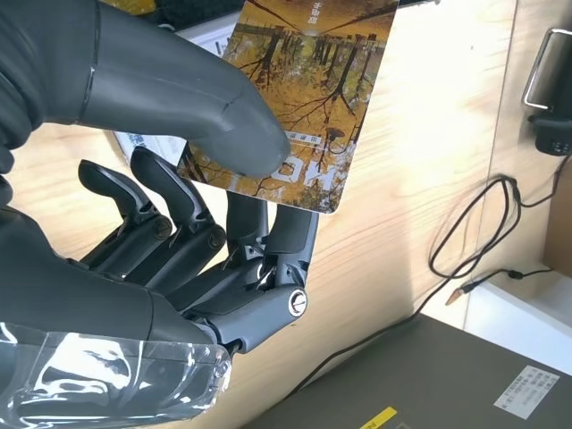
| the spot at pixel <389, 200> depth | 415 mm |
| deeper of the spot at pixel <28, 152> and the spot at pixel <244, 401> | the spot at pixel <244, 401> |
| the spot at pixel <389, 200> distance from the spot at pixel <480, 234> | 203 mm |
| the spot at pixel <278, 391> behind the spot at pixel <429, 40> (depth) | 73 mm |
